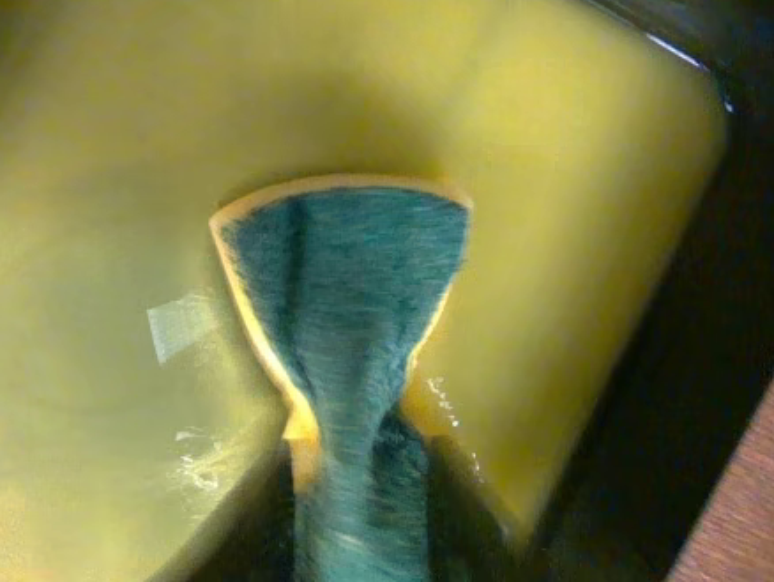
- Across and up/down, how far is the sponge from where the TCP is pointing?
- 0.2 inches to the left and 1.0 inches up.
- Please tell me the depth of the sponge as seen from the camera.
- 4.6 inches.
